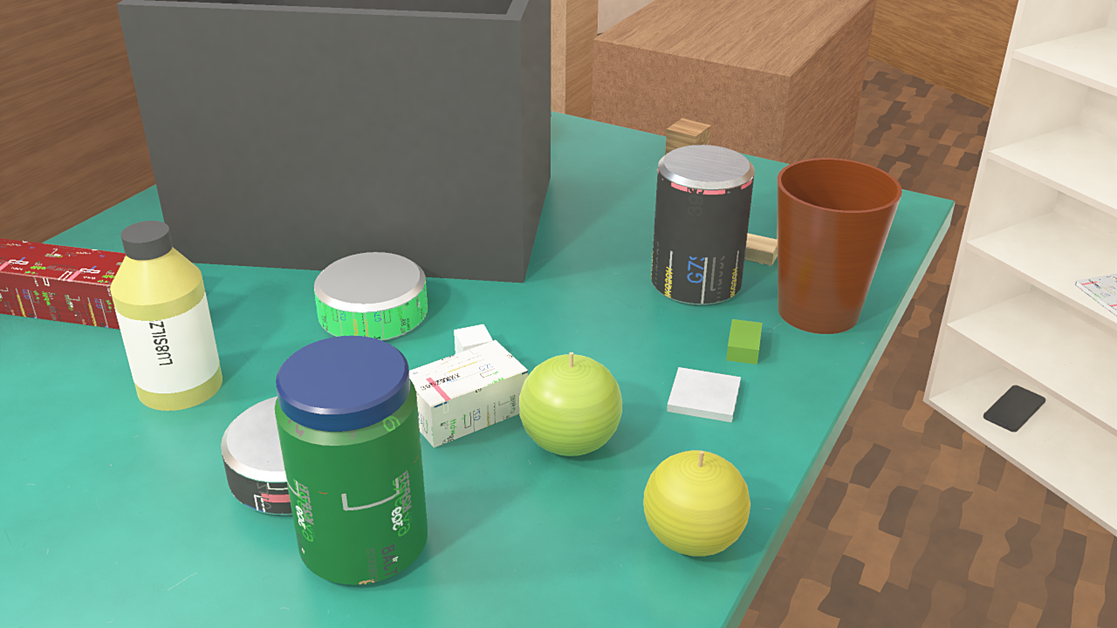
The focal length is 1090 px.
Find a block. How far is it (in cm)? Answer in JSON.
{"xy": [743, 341], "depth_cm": 80.4}
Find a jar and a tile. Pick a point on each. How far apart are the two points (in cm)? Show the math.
Jar: at (352, 458), depth: about 56.2 cm
Tile: at (704, 394), depth: about 76.0 cm
Offset across the image: about 20.9 cm
Depth offset = 76.0 - 56.2 = 19.8 cm
Total distance = sqrt(offset across the image^2 + depth offset^2) = sqrt(20.9^2 + 19.8^2) = 28.8 cm
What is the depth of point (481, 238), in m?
0.88
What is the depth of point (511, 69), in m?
0.80
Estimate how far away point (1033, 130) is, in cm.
195.2
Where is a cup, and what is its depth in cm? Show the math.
Pixel: (830, 240)
Edges: (839, 159), (839, 332)
Apparent size = 332 - 159 = 173 px
Physical size: about 13.4 cm
Depth = focal length * physical size / apparent size = 1090 * 13.4 / 173 = 84.4 cm
